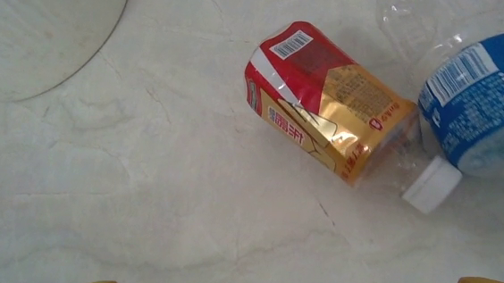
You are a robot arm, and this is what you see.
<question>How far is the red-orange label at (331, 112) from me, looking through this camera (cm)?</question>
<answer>18.6 cm</answer>
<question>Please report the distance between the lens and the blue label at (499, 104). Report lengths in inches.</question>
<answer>6.2 in</answer>
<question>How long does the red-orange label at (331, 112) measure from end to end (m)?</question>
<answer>0.094 m</answer>
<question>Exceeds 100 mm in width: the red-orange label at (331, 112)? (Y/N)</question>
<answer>N</answer>
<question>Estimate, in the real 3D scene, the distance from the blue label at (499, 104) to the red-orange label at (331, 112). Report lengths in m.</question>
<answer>0.078 m</answer>
